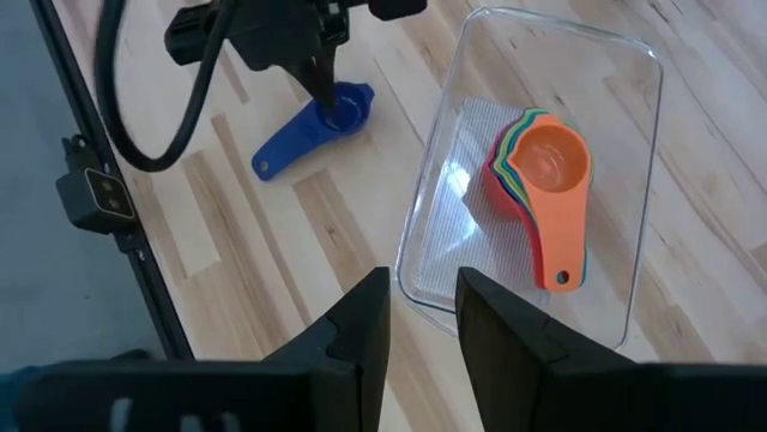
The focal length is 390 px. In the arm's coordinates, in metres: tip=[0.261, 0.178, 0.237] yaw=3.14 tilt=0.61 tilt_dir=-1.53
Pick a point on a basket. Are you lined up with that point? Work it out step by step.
Basket: pixel (635, 144)
Going straight down, the gripper lands at: (409, 308)
Offset right in the picture ≈ 0.228 m
Offset up in the picture ≈ 0.159 m
Picture right, in the arm's axes = (cos(yaw), sin(yaw)) = (cos(3.14), sin(3.14)) = (-1.000, 0.002)
Picture up, in the arm's axes = (-sin(yaw), cos(yaw)) = (-0.002, -1.000)
Move = offset right · picture right + offset up · picture up = 0.228 · (-1.000, 0.002) + 0.159 · (-0.002, -1.000) = (-0.228, -0.159) m
Goal = tip + move = (0.261, 0.178) + (-0.228, -0.159) = (0.033, 0.019) m
Length of the move = √((-0.228)² + (-0.159)²) = 0.278 m
Lined up (within 0.02 m)? 0.278 ≥ 0.02, so no
